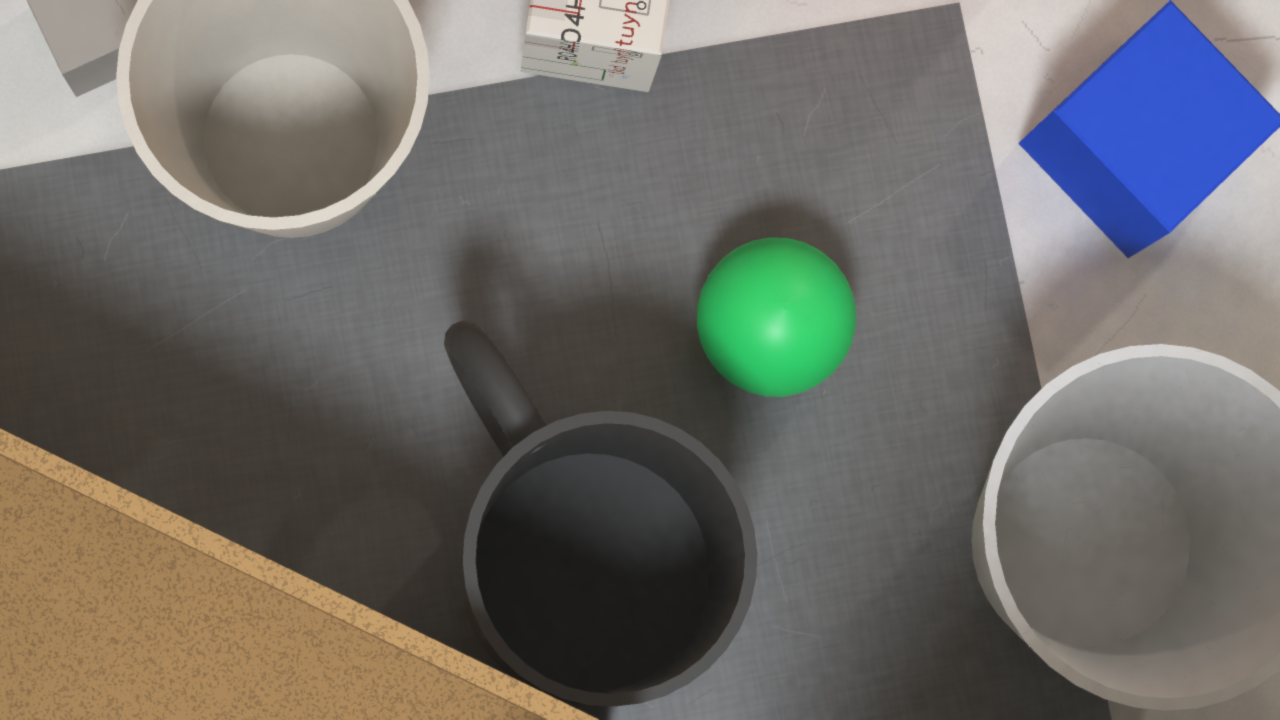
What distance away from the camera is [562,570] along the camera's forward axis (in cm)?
71.1

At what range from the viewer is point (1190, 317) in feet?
2.421

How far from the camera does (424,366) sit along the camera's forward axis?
0.719 meters

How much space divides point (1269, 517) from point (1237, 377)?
1.87 inches

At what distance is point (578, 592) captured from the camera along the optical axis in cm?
71.1

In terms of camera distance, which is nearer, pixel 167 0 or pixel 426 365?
pixel 167 0

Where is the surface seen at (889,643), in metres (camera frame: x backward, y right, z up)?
(-0.720, 0.068, -0.078)

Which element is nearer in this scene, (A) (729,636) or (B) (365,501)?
(A) (729,636)

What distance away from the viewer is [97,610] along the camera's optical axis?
27.64 inches

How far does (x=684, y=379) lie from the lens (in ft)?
2.377

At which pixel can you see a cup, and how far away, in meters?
(1141, 527), 0.725 meters

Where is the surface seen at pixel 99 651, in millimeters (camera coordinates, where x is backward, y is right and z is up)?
(-701, -144, -78)

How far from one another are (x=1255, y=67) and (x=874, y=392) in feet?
0.476

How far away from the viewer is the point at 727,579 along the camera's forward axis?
66.5cm

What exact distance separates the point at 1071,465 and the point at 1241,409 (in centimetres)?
6.9

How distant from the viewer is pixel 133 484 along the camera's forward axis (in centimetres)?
71.0

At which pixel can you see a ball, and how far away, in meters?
(776,317), 0.685 meters

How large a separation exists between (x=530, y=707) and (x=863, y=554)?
158 millimetres
